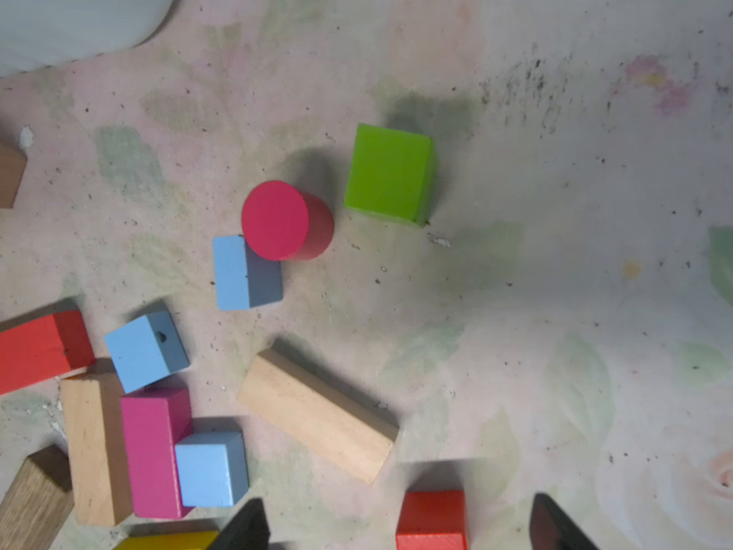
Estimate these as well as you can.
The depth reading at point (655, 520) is 0.152 metres.
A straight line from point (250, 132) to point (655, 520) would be 0.249 metres long.
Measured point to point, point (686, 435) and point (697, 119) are 0.122 metres apart.
